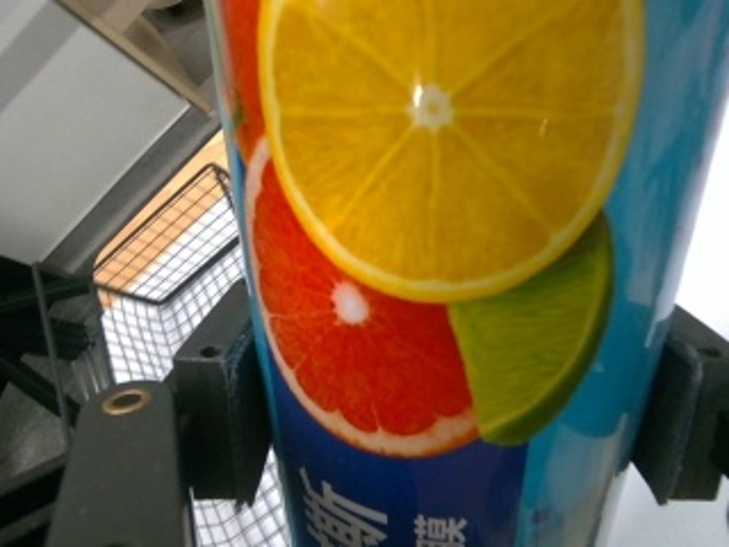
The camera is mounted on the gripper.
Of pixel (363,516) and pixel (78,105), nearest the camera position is pixel (363,516).
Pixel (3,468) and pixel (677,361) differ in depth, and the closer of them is pixel (677,361).
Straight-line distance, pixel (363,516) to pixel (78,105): 4.8 feet.
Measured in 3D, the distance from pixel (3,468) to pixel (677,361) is 5.6 feet.
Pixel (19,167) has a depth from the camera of 4.1 feet.
